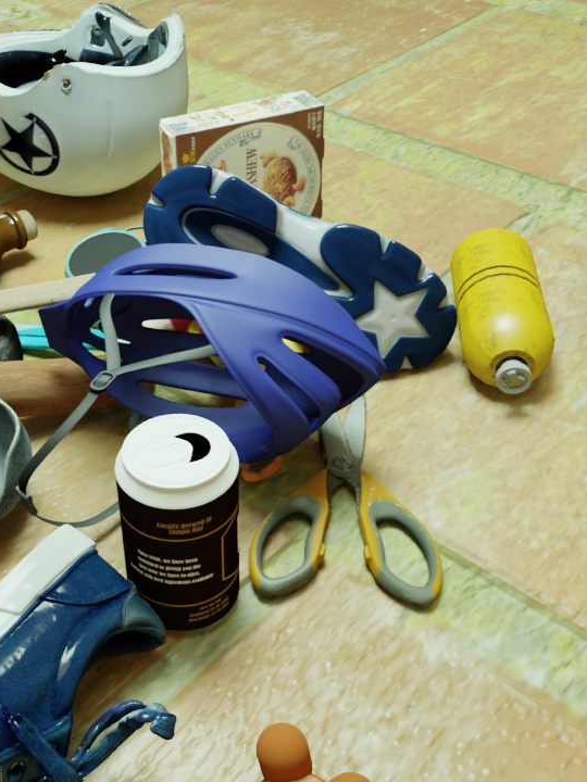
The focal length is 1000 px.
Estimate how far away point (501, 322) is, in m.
0.770
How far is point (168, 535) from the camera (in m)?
0.569
